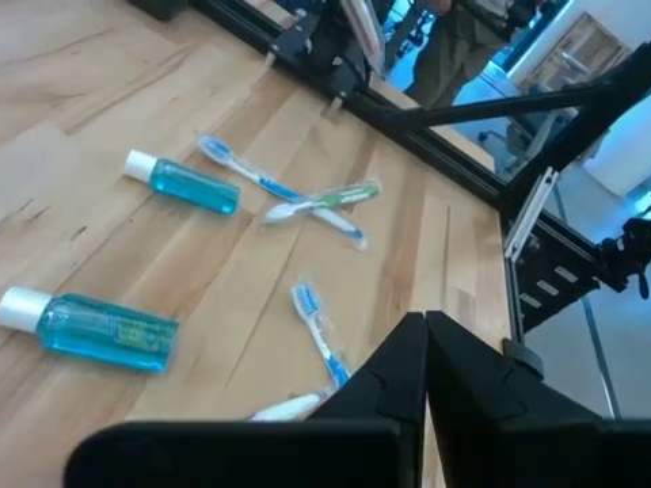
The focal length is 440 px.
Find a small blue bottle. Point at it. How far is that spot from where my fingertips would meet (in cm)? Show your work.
Where the fingertips would meet: pixel (428, 325), depth ≈ 11.0 cm
Small blue bottle: pixel (82, 326), depth ≈ 25.0 cm
Forward = object depth − fingertip depth = 25.0 − 11.0 = 14.0 cm
Right of the fingertips ≈ -18.6 cm
Down from the fingertips ≈ 2.6 cm
Total distance = √(forward² + right² + down²) = √(14.0² + (-18.6)² + 2.6²) = 23.4 cm
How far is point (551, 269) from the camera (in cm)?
76.2
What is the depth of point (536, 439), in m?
0.047
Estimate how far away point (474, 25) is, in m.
1.852
